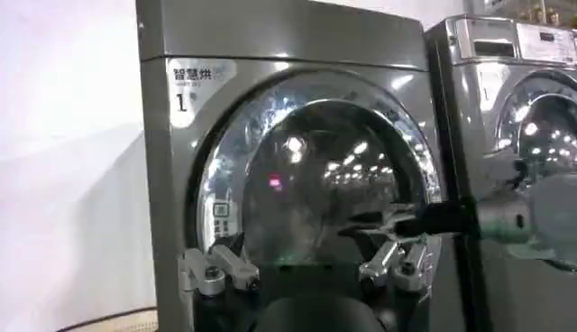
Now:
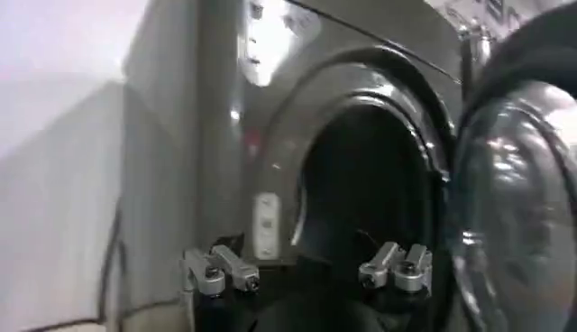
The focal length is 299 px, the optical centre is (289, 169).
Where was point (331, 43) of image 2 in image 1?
[249, 78]
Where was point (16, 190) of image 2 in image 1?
[99, 214]
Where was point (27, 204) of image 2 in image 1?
[107, 223]
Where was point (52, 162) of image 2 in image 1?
[119, 190]
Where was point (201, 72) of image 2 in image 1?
[147, 125]
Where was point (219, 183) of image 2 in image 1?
[165, 201]
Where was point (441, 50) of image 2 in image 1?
[390, 45]
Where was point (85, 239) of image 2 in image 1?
[149, 246]
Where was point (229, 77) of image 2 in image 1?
[164, 125]
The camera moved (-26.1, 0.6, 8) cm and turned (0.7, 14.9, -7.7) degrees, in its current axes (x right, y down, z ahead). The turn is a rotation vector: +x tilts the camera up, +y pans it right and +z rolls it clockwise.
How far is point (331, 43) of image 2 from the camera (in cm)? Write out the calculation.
Match in image 1: (249, 78)
Lens distortion: small
Without the rotation = (249, 78) rotated by (-0.7, -14.9, 7.7) degrees = (179, 66)
Disparity in x = 179 - 331 = -152 px
Pixels from centre = 179 - 289 = -110 px
Depth = (focal length * move right - pixels from centre * move ahead) / disparity = (299 * (-26.1) - (-110) * 8) / (-152) = (-7803.9 - (-880)) / (-152) = -6923.9 / (-152) = 45.6 cm
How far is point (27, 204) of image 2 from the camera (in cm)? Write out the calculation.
Match in image 1: (107, 223)
Lens distortion: small
Without the rotation = (107, 223) rotated by (-0.7, -14.9, 7.7) degrees = (-32, 203)
Disparity in x = -32 - 27 = -59 px
Pixels from centre = -32 - 289 = -321 px
Depth = (focal length * move right - pixels from centre * move ahead) / disparity = (299 * (-26.1) - (-321) * 8) / (-59) = (-7803.9 - (-2568)) / (-59) = -5235.9 / (-59) = 88.7 cm
